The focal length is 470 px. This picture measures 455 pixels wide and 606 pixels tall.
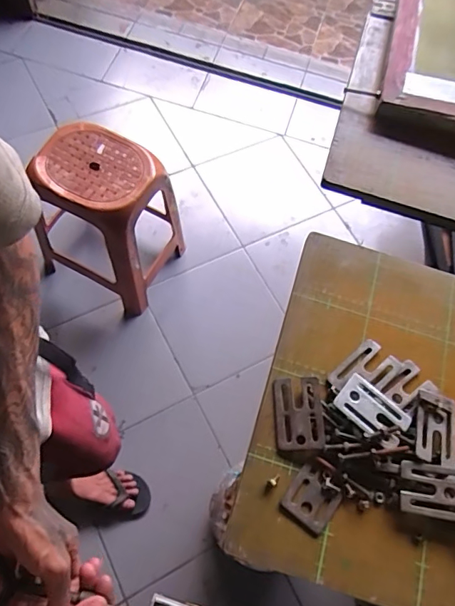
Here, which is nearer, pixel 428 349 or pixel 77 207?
pixel 428 349

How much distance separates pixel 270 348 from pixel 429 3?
0.984m

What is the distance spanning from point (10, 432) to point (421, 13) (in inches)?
34.71

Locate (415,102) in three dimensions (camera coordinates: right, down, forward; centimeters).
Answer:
(28.0, -29.9, 69.8)

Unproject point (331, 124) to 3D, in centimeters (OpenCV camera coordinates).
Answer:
(39.6, -68.1, 178.8)

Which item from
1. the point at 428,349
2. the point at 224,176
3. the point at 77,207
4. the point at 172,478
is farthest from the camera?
the point at 224,176

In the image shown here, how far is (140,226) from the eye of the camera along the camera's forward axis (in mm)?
1604

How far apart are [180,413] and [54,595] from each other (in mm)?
973

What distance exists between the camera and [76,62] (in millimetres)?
1848

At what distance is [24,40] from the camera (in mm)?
1832

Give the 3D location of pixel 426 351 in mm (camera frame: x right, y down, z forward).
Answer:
(241, 58, 567)

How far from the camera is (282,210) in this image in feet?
5.497

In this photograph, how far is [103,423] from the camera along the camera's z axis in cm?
73.4

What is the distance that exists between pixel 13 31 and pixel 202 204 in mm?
1024

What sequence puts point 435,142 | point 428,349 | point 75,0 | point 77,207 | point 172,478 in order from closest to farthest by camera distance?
point 428,349 < point 435,142 < point 77,207 < point 172,478 < point 75,0

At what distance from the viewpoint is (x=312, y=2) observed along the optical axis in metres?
2.188

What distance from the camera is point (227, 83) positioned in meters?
1.871

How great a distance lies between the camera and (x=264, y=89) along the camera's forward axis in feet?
6.141

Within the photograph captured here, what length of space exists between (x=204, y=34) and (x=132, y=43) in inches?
12.21

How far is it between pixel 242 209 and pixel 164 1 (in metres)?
1.119

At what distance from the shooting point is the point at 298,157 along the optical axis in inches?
70.51

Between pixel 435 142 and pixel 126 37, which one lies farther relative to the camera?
pixel 126 37

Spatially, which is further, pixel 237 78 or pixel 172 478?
pixel 237 78
